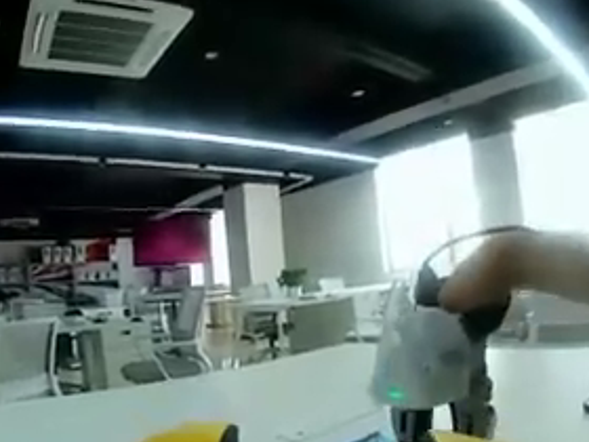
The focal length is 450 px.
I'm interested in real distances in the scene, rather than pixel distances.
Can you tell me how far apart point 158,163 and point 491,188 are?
3.893 meters

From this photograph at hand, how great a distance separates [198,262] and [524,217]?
3.267 metres

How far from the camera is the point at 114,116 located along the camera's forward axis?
12.761ft

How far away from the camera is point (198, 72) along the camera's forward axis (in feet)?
11.057

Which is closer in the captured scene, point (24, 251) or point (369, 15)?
point (369, 15)

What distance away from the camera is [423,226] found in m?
5.262

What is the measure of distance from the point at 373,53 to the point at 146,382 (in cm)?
293.0

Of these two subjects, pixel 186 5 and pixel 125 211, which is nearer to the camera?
pixel 186 5

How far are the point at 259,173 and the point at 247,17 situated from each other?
3.173m

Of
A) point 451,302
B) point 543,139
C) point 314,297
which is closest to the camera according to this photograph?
point 451,302

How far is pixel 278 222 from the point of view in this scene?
6045mm

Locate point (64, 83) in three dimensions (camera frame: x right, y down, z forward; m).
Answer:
(-1.836, -1.095, 3.070)

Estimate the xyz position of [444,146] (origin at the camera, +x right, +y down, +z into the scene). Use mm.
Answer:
(1808, -907, 5096)

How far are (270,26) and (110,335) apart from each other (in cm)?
247.9

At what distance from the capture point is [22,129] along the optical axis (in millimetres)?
3957

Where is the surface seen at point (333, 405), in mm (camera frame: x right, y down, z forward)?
(75, 364, 825)

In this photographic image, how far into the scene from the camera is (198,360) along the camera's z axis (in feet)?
8.844

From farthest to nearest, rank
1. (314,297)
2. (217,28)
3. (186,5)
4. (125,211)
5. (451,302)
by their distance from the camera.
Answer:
(125,211)
(314,297)
(217,28)
(186,5)
(451,302)

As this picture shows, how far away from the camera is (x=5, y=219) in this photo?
16.496 ft

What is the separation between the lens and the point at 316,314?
4881mm

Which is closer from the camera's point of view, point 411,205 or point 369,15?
point 369,15

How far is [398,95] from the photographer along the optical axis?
166.54 inches

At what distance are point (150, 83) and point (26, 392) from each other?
2.558 meters
